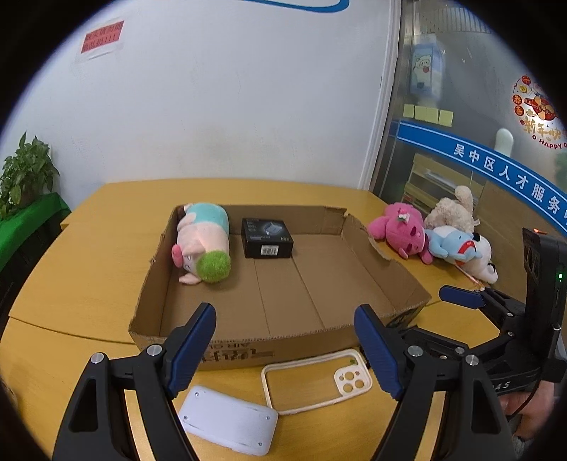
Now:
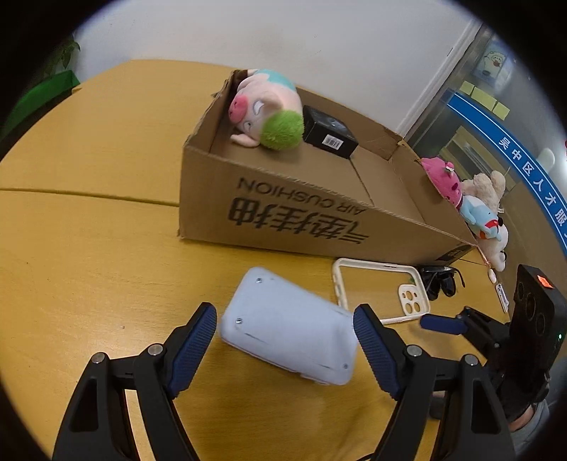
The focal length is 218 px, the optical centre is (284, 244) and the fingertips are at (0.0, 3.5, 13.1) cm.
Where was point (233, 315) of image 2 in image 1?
[181, 414]
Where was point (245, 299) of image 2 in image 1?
[188, 407]
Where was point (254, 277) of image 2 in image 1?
[194, 393]
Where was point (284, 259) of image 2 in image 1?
[222, 375]
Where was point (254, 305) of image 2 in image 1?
[195, 409]
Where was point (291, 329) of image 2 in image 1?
[218, 422]
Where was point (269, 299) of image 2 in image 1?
[205, 406]
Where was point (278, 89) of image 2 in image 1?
[200, 232]
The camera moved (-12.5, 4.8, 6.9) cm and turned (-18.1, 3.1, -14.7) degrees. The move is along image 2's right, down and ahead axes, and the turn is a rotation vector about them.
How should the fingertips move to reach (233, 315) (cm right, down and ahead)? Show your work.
Match in image 1: (181, 414)
Lens distortion: too large to triangulate
Depth ≈ 13.4 cm
Right of the camera ≈ -3.3 cm
Down from the camera ≈ 4.6 cm
Offset = (right, down, depth) - fingertips = (-3.3, 4.6, 13.4) - (0.0, 3.5, 13.1) = (-3.3, 1.1, 0.3) cm
Between the fingers? maybe
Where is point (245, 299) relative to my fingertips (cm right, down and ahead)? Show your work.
Match in image 1: (188, 407)
Lens distortion: too large to triangulate
Depth ≈ 14.4 cm
Right of the camera = (x - centre x) · depth / focal length = (245 - 284) · 14.4 / 218 = -2.6 cm
Down from the camera = (y - centre y) · depth / focal length = (299 - 244) · 14.4 / 218 = 3.6 cm
Offset = (right, down, depth) - fingertips = (-2.6, 3.6, 14.4) - (0.0, 3.5, 13.1) = (-2.6, 0.1, 1.3) cm
Between the fingers? maybe
